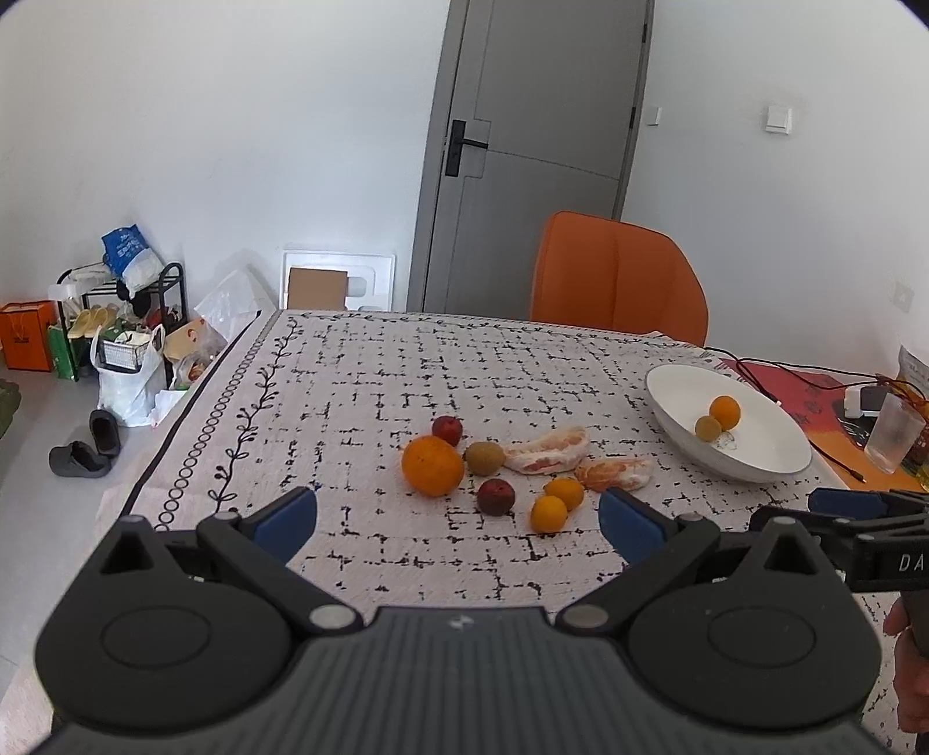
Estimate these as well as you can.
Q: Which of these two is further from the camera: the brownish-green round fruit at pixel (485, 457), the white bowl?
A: the white bowl
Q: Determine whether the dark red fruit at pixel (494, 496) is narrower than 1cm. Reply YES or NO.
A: NO
